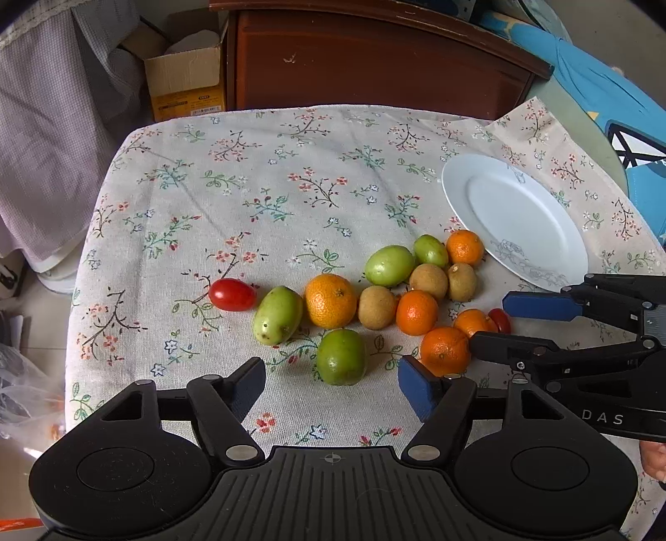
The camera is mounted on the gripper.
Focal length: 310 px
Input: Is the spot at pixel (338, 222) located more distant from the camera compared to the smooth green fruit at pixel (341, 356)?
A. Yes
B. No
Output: A.
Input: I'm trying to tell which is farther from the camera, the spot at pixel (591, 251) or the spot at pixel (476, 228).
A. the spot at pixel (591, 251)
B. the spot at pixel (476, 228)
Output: A.
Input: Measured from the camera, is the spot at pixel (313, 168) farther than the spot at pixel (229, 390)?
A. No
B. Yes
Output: B.
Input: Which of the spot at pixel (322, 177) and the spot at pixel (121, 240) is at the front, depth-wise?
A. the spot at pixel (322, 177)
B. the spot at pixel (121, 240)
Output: B.
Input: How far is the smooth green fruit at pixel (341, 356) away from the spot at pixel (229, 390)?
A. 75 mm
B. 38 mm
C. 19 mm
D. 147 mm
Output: A.
